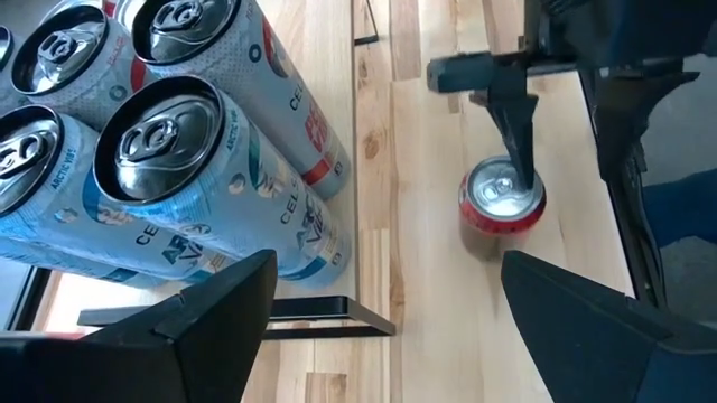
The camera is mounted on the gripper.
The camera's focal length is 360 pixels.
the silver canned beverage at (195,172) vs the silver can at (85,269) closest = the silver canned beverage
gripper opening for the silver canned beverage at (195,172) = 5.1 cm
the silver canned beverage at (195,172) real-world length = 12.0 cm
